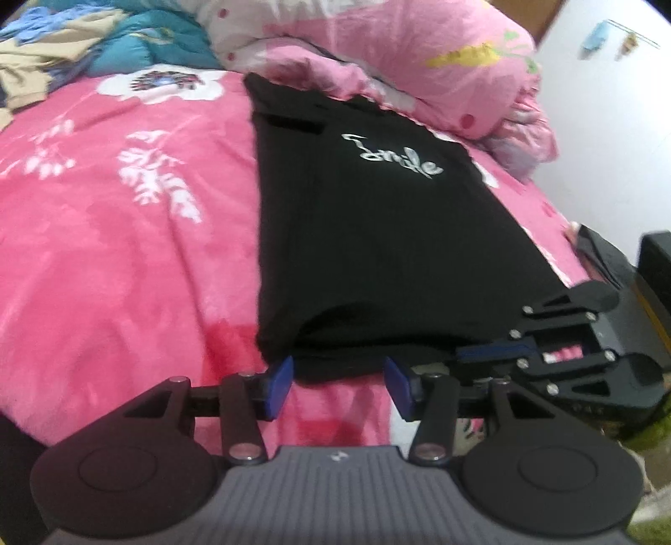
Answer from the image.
**Question:** Quick one: depth of the point at (218,78) in inches? Round it.
**Answer:** The scene depth at the point at (218,78) is 17 inches.

**Question:** Estimate the distance from the camera to the point at (342,377). Measure in inches. Round it.
**Answer:** The distance between the lens and the point at (342,377) is 7 inches.

**Question:** Need depth of the point at (500,419) from the camera. Measure in inches. Round it.
**Answer:** The scene depth at the point at (500,419) is 3 inches.

**Question:** distance from camera to the point at (565,143) in inches? Round it.
**Answer:** The point at (565,143) has a depth from the camera of 49 inches.

**Question:** So is the point at (149,482) further from the camera than 0.71 inches, would you say? Answer yes or no.
**Answer:** Yes.

